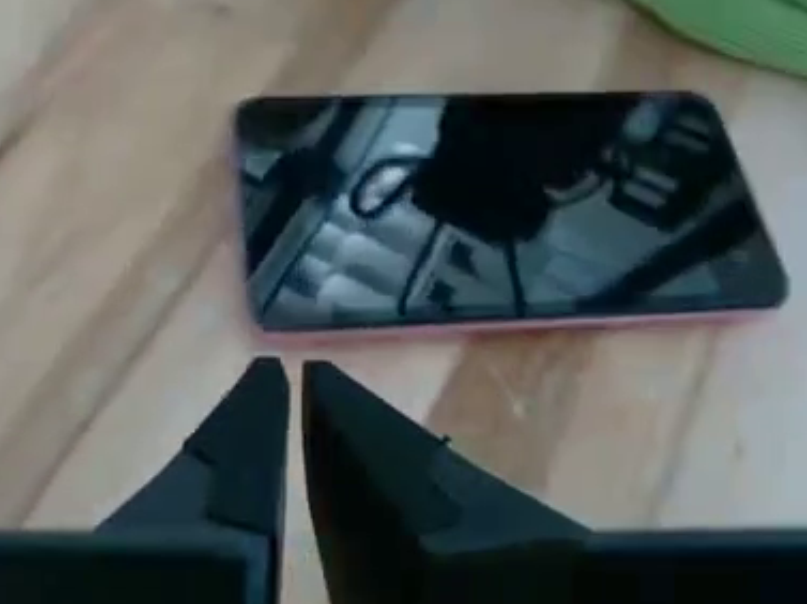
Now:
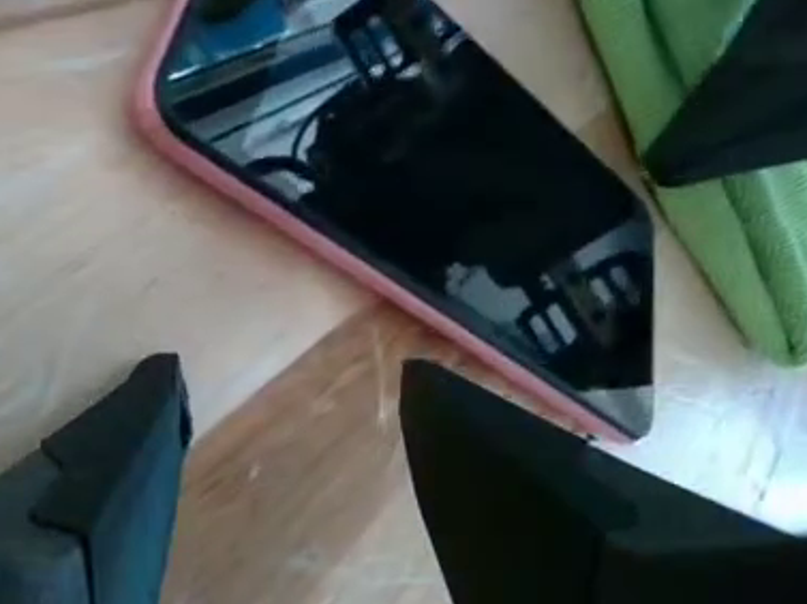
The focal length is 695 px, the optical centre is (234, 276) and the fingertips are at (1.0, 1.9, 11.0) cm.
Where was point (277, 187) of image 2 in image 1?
[357, 319]
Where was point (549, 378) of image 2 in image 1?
[661, 308]
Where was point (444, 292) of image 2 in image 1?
[523, 302]
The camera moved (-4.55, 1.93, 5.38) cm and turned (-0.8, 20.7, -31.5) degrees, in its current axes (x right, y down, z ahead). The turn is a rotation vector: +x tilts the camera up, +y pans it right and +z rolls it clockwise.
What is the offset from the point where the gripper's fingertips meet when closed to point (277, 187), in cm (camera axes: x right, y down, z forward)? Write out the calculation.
Same point in image 1: (357, 319)
Lens distortion: small
Corrected for the turn = (357, 319) rotated by (0.8, -20.7, 31.5) degrees = (77, 300)
Shift in x = 77 − 277 = -200 px
Pixels from centre = 77 − 234 = -157 px
Depth = (focal length × move right − pixels from centre × move ahead) ÷ shift = (695 × (-4.55) − (-157) × 5.38) ÷ (-200) = (-3162.25 − (-844.66)) ÷ (-200) = -2317.59 ÷ (-200) = 11.6 cm
Right of the camera = (x − centre x) × depth ÷ focal length = (277 − 234) × 11.6 ÷ 695 = 0.7 cm
Down from the camera = (y − centre y) × depth ÷ focal length = (187 − 276) × 11.6 ÷ 695 = -1.5 cm
From the fingertips = (right, down, depth) − fingertips = (0.7, -1.5, 11.6) − (1.0, 1.9, 11.0) = (-0.3, -3.4, 0.6) cm
Would the fingertips close on that exact spot? no
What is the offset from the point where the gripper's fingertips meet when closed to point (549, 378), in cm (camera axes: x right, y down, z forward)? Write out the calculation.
Same point in image 1: (661, 308)
Lens distortion: small
Corrected for the turn = (661, 308) rotated by (0.8, -20.7, 31.5) degrees = (313, 424)
Shift in x = 313 − 549 = -236 px
Pixels from centre = 313 − 234 = 79 px
Depth = (focal length × move right − pixels from centre × move ahead) ÷ shift = (695 × (-4.55) − 79 × 5.38) ÷ (-236) = (-3162.25 − 425.02) ÷ (-236) = -3587.27 ÷ (-236) = 15.2 cm
Right of the camera = (x − centre x) × depth ÷ focal length = (549 − 234) × 15.2 ÷ 695 = 6.9 cm
Down from the camera = (y − centre y) × depth ÷ focal length = (378 − 276) × 15.2 ÷ 695 = 2.2 cm
From the fingertips = (right, down, depth) − fingertips = (6.9, 2.2, 15.2) − (1.0, 1.9, 11.0) = (5.9, 0.3, 4.2) cm
Would the fingertips close on that exact spot? no
